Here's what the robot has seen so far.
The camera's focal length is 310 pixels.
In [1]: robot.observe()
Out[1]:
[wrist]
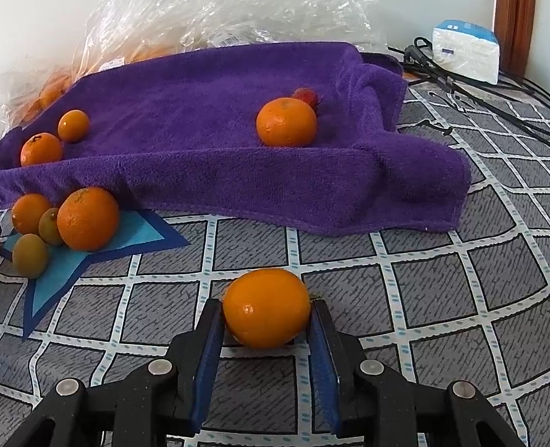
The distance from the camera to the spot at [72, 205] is 0.151 m.
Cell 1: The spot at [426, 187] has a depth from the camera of 0.140 m.
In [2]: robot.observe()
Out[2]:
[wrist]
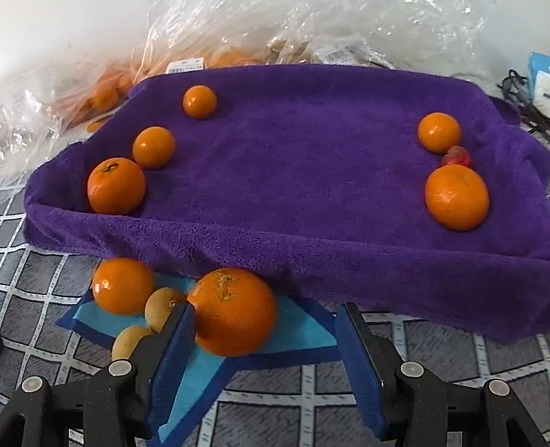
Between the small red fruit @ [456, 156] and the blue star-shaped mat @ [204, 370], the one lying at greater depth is the small red fruit.
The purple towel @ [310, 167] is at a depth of 0.210 m.
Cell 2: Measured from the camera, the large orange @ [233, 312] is 0.117 m away.
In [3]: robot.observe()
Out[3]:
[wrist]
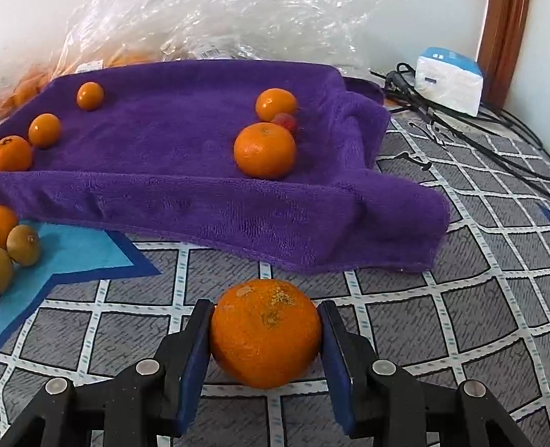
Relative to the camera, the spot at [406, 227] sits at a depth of 0.144 m.
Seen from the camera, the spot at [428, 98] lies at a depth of 0.338 m.
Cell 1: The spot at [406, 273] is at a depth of 0.135 m.
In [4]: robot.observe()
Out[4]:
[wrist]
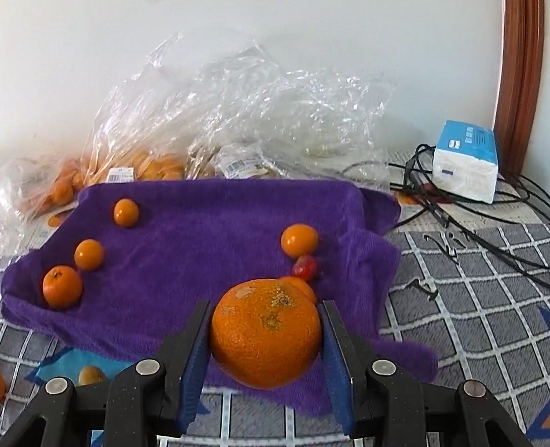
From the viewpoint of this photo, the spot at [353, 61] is 0.407 m away.
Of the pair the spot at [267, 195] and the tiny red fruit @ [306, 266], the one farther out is the spot at [267, 195].
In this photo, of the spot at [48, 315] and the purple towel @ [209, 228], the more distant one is the purple towel @ [209, 228].
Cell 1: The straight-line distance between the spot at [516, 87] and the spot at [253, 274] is 0.442 m.
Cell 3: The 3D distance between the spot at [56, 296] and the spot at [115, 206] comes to 0.061 m.
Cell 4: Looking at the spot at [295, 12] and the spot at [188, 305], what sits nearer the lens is the spot at [188, 305].
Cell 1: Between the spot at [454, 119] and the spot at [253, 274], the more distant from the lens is the spot at [454, 119].
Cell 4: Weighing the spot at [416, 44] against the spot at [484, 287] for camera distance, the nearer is the spot at [484, 287].
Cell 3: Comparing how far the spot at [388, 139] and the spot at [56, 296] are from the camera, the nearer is the spot at [56, 296].
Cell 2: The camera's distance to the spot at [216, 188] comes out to 0.207 m.
